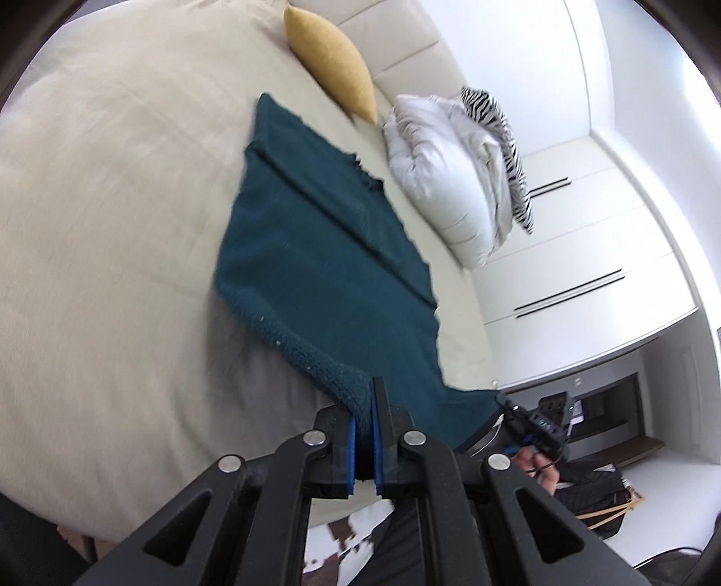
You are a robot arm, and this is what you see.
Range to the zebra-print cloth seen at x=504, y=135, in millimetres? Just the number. 648
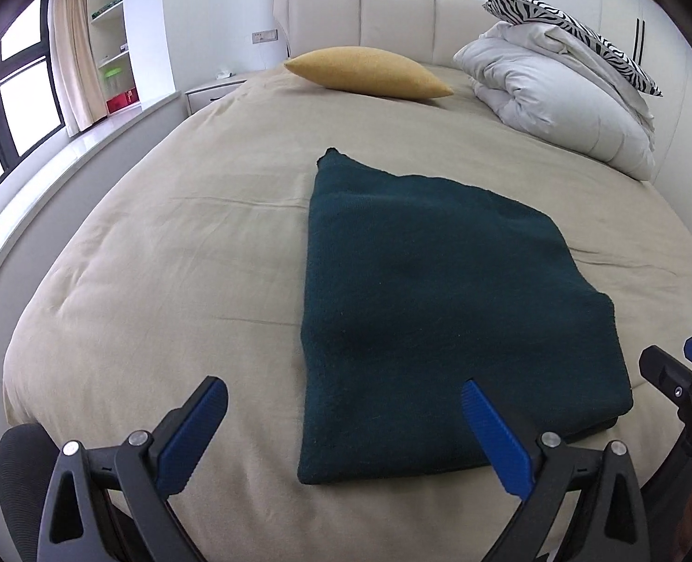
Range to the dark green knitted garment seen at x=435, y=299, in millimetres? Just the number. 160
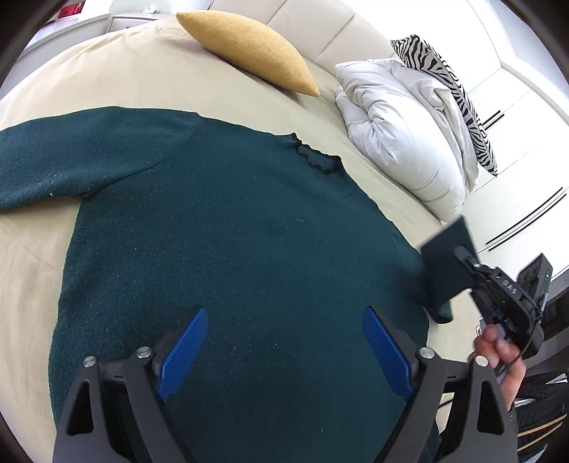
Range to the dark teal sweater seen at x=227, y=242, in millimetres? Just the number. 171
